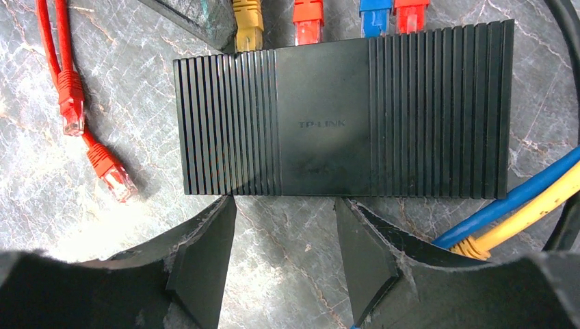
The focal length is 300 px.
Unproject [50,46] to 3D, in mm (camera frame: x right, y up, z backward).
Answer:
(-161, 81, -198)

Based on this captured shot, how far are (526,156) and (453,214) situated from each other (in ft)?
0.133

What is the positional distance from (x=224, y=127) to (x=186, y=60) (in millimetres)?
38

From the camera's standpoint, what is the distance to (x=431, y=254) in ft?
0.247

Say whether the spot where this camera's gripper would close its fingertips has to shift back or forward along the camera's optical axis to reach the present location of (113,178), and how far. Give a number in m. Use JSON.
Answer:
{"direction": "forward", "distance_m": 0.029}

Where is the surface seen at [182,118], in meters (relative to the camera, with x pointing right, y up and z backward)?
(-0.055, 0.024, -0.154)

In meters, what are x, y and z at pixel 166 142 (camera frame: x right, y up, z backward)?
(-0.075, 0.014, -0.182)

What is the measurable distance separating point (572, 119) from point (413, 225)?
0.265 ft

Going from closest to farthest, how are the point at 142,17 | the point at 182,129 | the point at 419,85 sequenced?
1. the point at 419,85
2. the point at 182,129
3. the point at 142,17

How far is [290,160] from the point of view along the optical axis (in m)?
0.145

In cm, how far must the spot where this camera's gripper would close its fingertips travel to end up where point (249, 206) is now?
2.8

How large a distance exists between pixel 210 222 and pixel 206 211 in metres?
0.016

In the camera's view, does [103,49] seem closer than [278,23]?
No

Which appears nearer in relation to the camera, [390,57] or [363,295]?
[363,295]

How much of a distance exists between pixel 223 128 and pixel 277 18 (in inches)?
2.72

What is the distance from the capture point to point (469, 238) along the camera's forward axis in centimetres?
13.5

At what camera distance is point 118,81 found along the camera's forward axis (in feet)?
0.627

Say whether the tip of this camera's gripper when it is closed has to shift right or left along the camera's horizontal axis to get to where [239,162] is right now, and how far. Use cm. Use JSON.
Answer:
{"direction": "left", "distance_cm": 2.4}

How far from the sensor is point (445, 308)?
5.5 cm

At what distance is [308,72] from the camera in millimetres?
138

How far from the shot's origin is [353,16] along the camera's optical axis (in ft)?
0.497

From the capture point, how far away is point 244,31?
0.447ft

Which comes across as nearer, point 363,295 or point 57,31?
point 363,295

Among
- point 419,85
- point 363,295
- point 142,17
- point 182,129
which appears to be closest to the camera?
point 363,295

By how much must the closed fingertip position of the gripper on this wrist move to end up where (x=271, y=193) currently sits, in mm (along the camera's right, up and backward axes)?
(-7, 3, 0)

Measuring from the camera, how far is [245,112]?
0.147 meters

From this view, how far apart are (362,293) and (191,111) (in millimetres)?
116
